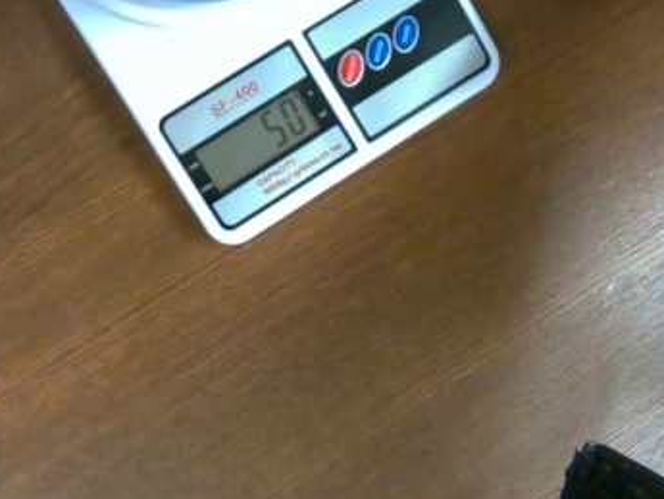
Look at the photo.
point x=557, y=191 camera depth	303mm
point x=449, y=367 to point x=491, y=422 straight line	32mm
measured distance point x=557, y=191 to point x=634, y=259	49mm
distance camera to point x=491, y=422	292mm
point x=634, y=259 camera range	306mm
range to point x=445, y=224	295mm
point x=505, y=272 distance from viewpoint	297mm
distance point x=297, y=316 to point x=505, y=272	99mm
